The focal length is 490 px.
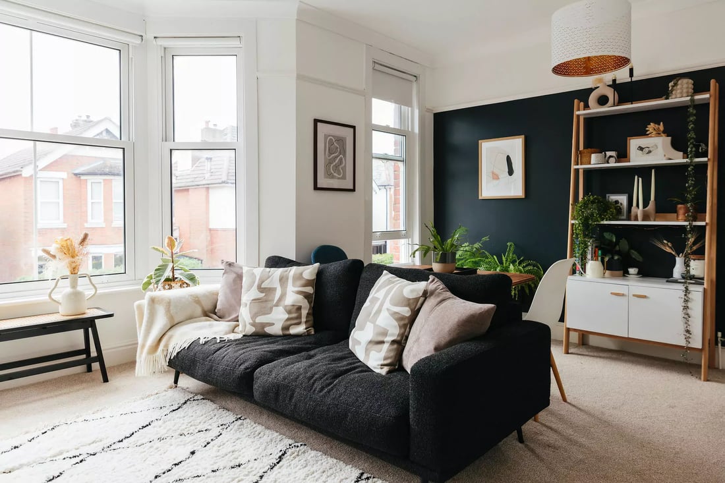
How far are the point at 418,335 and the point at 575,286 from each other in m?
2.35

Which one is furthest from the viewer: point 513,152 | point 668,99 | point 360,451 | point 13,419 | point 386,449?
point 513,152

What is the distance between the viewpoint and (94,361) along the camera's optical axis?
343 centimetres

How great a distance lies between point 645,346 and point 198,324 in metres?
3.58

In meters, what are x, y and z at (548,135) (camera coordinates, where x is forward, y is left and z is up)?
(4.62, -1.77, 1.01)

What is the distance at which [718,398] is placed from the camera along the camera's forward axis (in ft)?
10.2

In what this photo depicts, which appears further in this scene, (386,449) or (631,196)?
(631,196)

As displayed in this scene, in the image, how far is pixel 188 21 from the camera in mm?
3975

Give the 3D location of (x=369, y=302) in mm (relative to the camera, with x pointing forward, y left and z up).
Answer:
(2646, -38, -334)

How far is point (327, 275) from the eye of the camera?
3.13m

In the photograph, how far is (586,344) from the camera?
441cm

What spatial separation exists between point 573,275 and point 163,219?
3568 millimetres

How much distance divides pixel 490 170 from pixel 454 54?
1319 millimetres

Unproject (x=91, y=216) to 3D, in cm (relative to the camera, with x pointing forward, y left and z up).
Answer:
(381, 213, 20)

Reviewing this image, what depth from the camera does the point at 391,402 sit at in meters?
1.94

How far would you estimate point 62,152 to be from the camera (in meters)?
3.66

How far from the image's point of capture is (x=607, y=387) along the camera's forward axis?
130 inches

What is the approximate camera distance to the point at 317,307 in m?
3.13

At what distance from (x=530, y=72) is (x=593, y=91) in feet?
2.28

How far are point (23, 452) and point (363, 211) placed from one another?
3.11 metres

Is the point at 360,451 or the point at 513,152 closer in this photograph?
the point at 360,451

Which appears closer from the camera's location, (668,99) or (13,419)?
(13,419)

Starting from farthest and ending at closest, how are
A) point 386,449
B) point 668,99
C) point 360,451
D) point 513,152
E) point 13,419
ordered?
point 513,152 > point 668,99 > point 13,419 > point 360,451 > point 386,449
